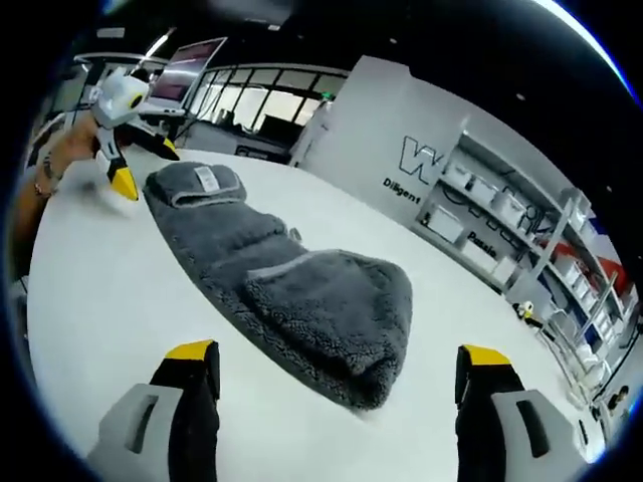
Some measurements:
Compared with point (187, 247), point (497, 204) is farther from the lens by 148.4 cm.
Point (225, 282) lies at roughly 17.3 cm from the camera.
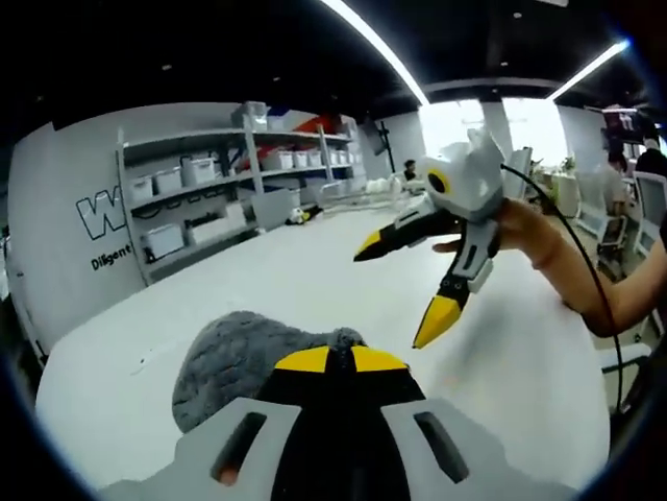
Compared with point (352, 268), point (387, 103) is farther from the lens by 432.3 cm.
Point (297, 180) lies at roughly 381.2 cm from the camera.
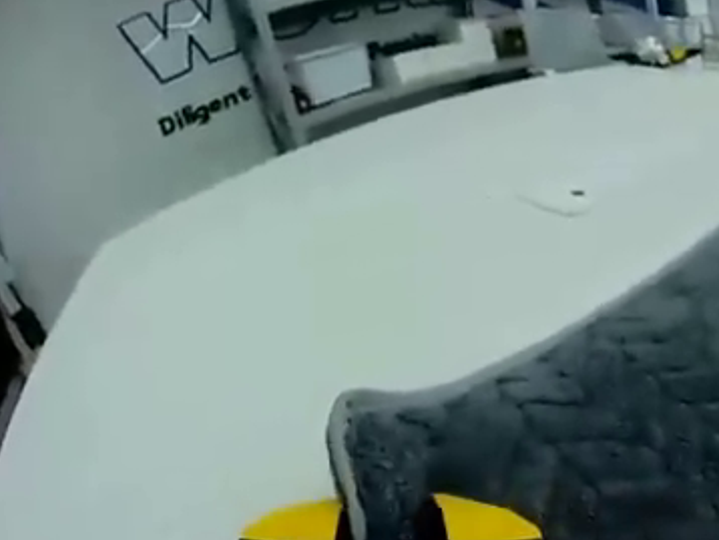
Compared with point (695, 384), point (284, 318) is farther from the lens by 13.5 cm.
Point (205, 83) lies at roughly 210.4 cm from the camera.
